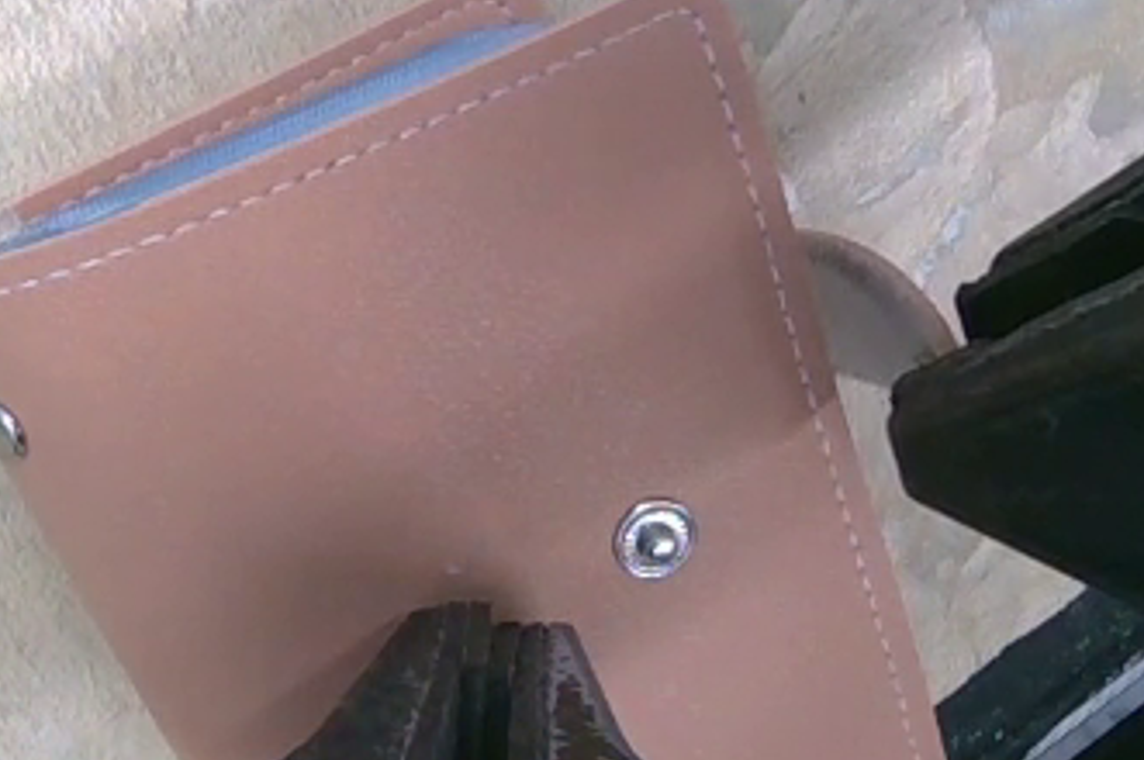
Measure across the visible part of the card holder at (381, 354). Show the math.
Physical span ≈ 7.8 cm
Edges: (131, 678), (824, 341)
Apparent span = √((824 - 131)² + (678 - 341)²) = 771 px
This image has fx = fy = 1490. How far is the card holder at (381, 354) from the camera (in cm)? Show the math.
Distance = focal length × physical span / apparent span = 1490 × 7.8 / 771 = 15.1 cm
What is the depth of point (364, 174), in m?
0.132
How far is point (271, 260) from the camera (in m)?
0.132
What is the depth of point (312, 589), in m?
0.144
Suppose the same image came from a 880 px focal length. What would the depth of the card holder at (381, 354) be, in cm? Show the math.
Distance = focal length × physical span / apparent span = 880 × 7.8 / 771 = 8.9 cm
